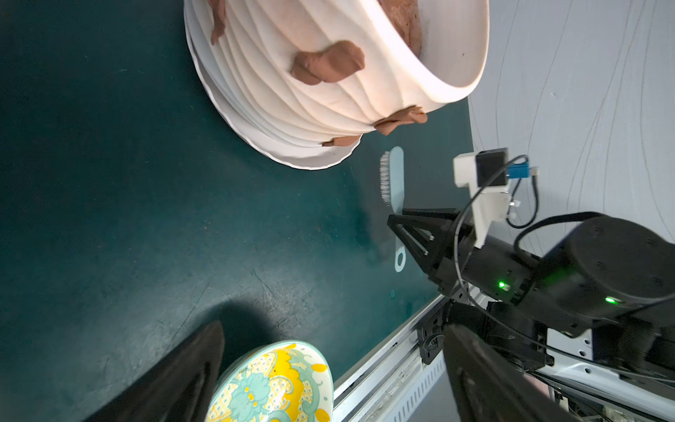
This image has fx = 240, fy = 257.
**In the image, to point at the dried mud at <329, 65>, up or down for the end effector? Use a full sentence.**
In the gripper's camera frame, the direction toward the dried mud at <329, 65> is up.

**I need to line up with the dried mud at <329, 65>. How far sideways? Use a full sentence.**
The lateral move that lines the hand up with the dried mud at <329, 65> is 0.003 m left.

